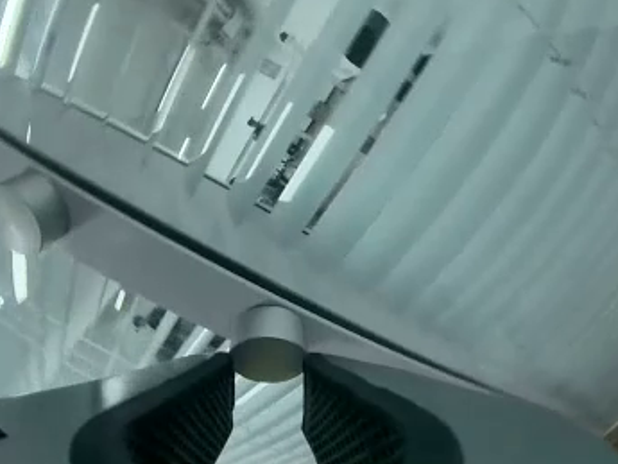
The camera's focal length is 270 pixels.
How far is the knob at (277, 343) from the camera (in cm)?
10.5
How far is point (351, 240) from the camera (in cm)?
12.0
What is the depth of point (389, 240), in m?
0.116
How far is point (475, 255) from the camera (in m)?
0.107
